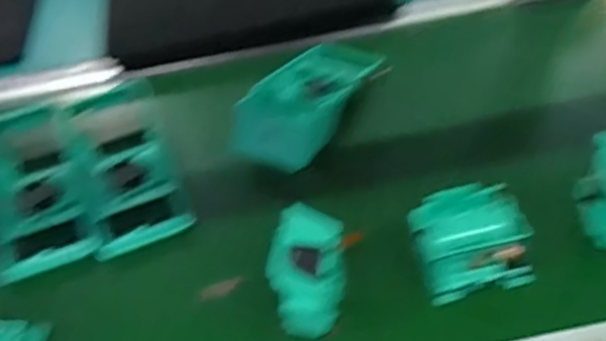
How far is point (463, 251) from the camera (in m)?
0.475
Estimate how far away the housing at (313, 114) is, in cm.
63.5
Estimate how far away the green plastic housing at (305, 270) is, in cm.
46.4
